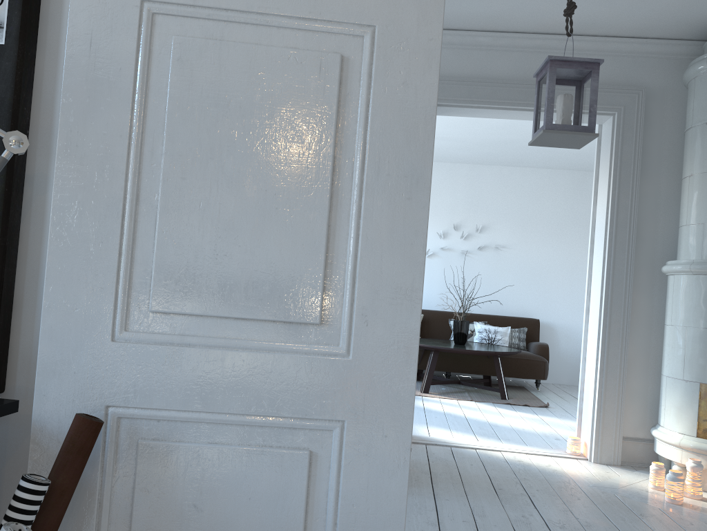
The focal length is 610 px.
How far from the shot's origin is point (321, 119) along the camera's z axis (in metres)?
1.11

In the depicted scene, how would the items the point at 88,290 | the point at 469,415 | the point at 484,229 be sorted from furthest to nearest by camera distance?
the point at 484,229, the point at 469,415, the point at 88,290

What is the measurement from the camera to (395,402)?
111cm

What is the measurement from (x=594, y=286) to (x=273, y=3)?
367 centimetres

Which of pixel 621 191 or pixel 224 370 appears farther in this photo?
pixel 621 191

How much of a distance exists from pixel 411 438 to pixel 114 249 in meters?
0.62

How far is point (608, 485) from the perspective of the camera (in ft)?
11.6

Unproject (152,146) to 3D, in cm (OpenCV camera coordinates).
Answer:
(-36, -23, 109)

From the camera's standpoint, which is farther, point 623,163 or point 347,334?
point 623,163

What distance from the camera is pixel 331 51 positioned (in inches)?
43.9

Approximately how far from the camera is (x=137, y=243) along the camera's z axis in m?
1.08

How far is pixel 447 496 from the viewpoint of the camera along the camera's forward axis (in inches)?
122

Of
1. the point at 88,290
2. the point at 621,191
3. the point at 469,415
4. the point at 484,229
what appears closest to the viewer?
the point at 88,290

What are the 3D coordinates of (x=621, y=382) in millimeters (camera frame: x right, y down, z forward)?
(1760, 691, 4027)

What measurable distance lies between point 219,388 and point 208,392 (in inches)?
0.9

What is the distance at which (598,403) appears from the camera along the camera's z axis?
404 centimetres

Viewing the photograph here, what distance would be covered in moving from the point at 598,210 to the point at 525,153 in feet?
10.7

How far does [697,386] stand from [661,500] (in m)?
0.71

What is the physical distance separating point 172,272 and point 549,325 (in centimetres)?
754

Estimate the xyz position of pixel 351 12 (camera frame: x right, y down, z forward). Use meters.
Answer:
(0.00, -0.48, 1.11)

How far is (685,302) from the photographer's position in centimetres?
366

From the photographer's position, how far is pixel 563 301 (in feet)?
26.3
